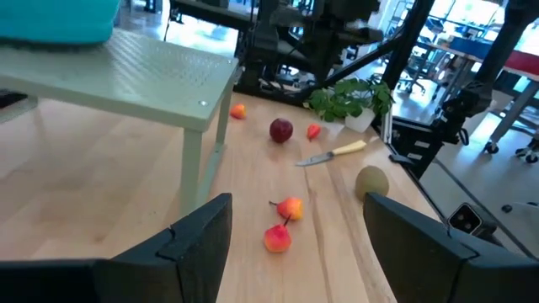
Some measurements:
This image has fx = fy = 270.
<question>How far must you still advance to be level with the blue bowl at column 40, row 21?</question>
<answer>6.1 in forward.</answer>
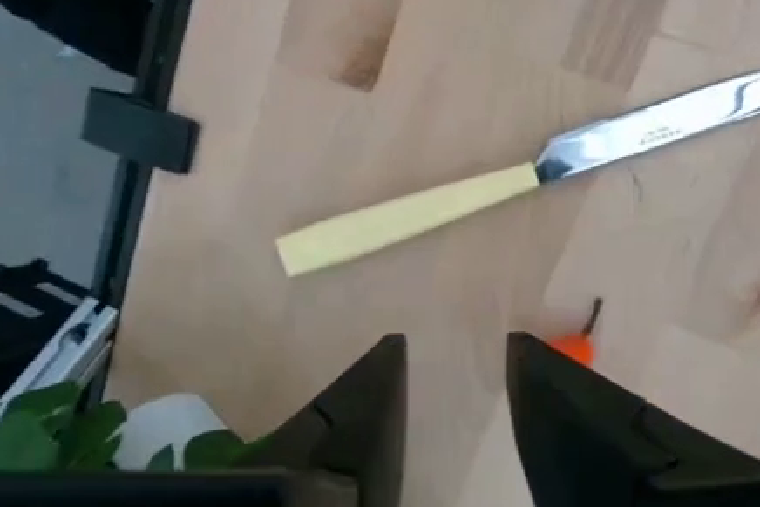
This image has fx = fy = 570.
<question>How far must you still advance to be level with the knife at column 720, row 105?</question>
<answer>4.3 in forward.</answer>
